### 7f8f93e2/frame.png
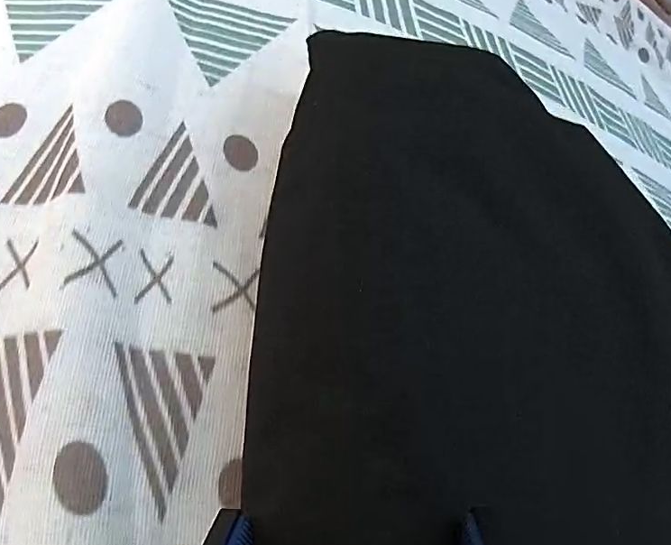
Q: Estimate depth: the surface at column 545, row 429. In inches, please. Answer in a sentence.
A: Seen from the camera, the surface at column 545, row 429 lies at a depth of 5.6 in.
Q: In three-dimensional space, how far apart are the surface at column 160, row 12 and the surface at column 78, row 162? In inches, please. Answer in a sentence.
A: Measured point to point, the surface at column 160, row 12 and the surface at column 78, row 162 are 4.0 in apart.
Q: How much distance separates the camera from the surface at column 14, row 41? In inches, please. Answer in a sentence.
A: Seen from the camera, the surface at column 14, row 41 lies at a depth of 7.4 in.
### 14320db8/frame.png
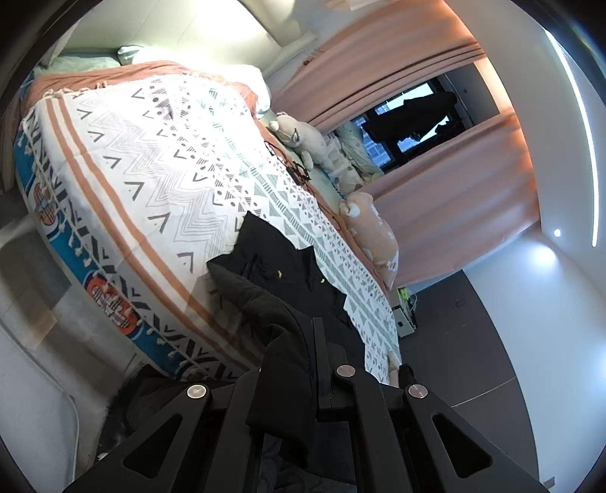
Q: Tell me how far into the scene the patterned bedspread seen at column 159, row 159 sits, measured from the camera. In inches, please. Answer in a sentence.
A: From the look of it, the patterned bedspread seen at column 159, row 159 is 15.2 in from the camera.
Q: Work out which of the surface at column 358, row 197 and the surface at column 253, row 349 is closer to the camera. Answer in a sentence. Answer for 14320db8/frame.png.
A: For the surface at column 358, row 197 versus the surface at column 253, row 349, closer to the camera is the surface at column 253, row 349.
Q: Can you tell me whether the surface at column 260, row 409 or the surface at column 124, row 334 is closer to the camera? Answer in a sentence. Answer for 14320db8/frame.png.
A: Of the surface at column 260, row 409 and the surface at column 124, row 334, the one in front from the camera's view is the surface at column 260, row 409.
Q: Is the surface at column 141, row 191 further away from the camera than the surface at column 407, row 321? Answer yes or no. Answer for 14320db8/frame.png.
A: no
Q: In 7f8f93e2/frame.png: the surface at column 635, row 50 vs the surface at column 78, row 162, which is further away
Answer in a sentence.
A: As for the surface at column 635, row 50 and the surface at column 78, row 162, the farther away is the surface at column 635, row 50.
